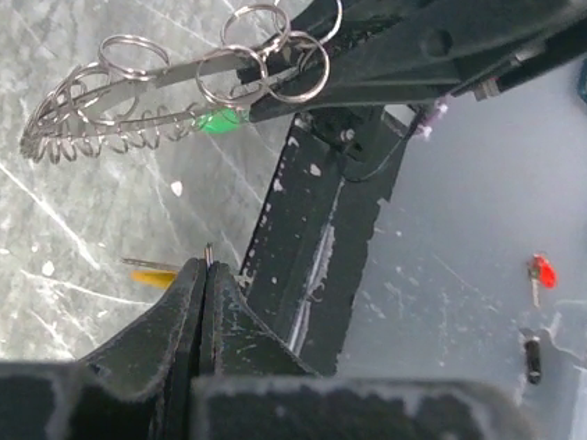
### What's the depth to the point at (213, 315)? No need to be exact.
Approx. 4 in

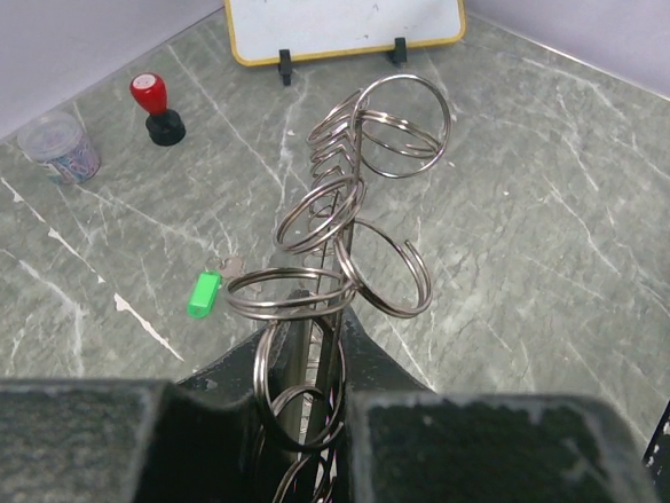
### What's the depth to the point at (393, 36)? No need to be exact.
Approx. 22 in

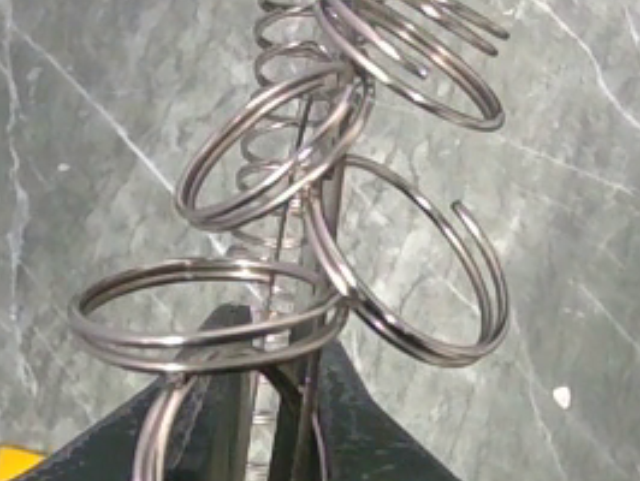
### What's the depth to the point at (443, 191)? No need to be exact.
Approx. 19 in

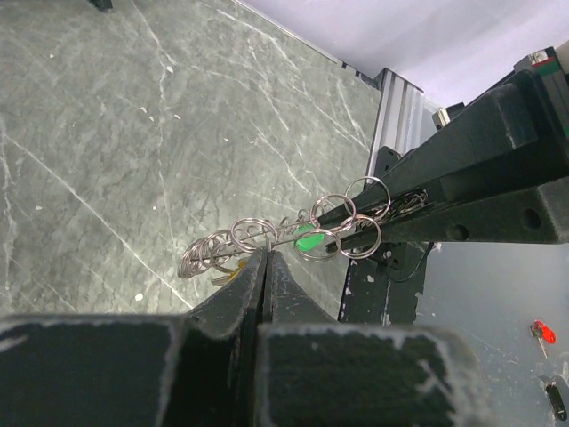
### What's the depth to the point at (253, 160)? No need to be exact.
Approx. 18 in

